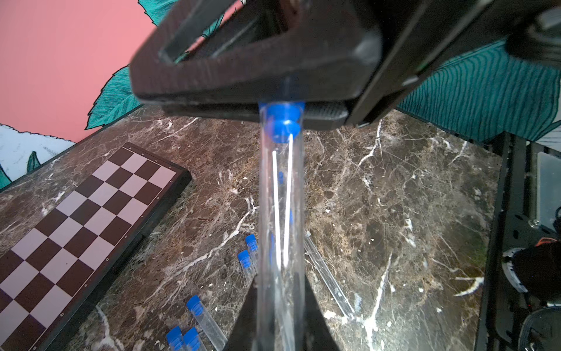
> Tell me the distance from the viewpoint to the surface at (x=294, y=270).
6.3 cm
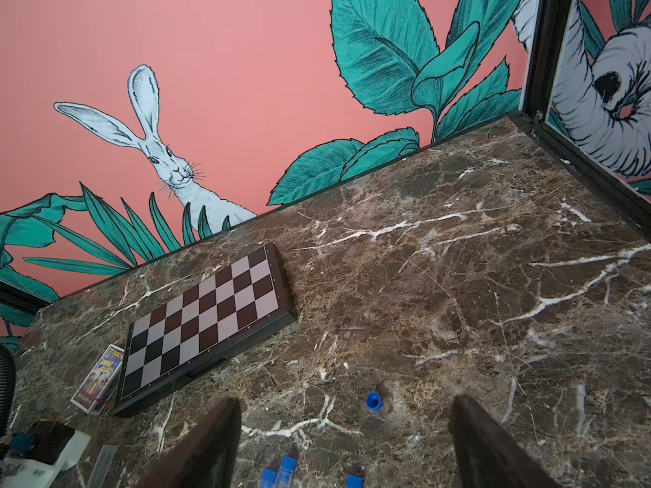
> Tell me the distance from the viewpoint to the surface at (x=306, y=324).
38.6 cm
